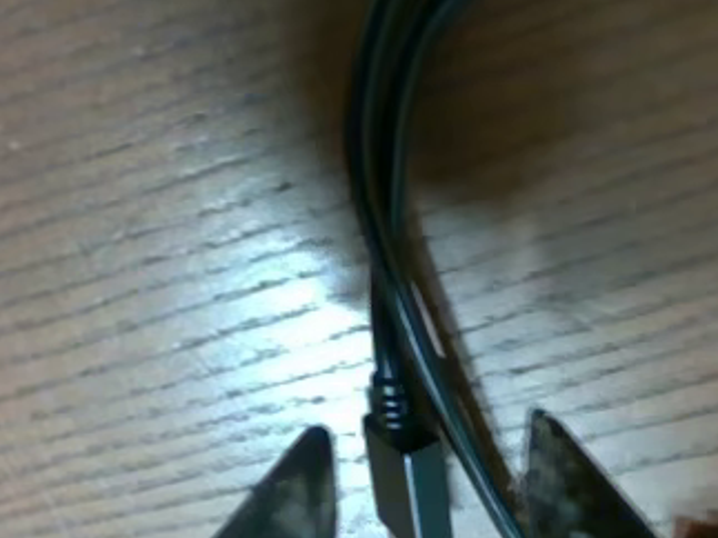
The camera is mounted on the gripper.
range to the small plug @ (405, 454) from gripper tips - 16mm
